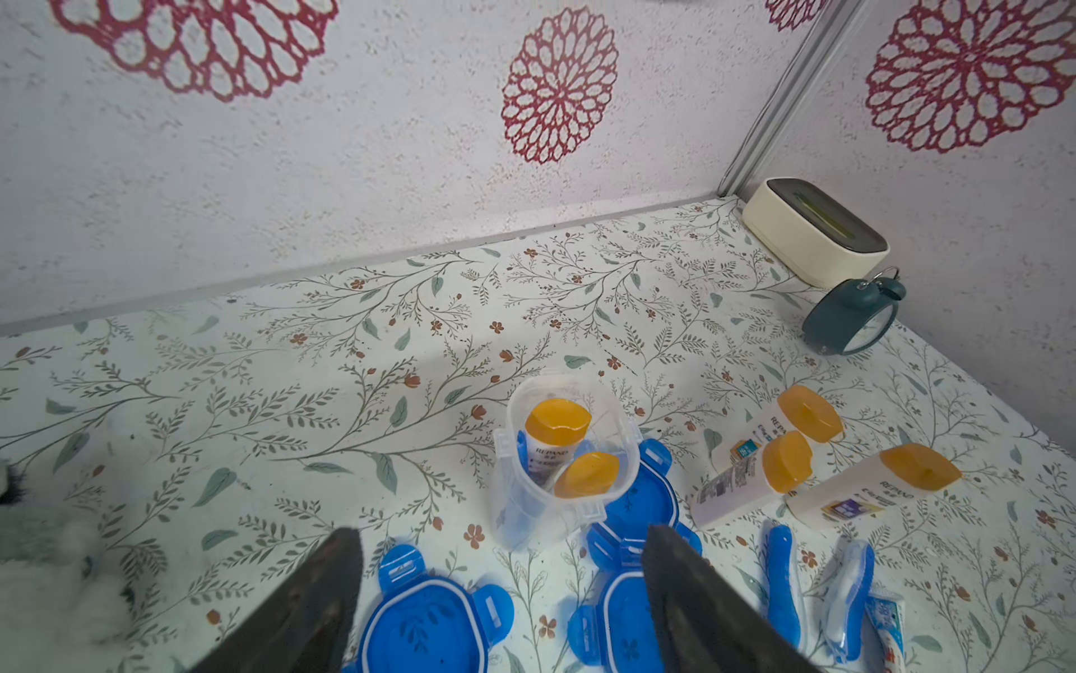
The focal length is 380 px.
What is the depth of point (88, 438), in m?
0.305
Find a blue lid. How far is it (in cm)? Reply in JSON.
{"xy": [435, 627], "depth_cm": 26.5}
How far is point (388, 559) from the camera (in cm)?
27.9
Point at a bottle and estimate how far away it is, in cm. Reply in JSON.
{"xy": [902, 475], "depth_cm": 28.5}
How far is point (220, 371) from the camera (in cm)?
35.8
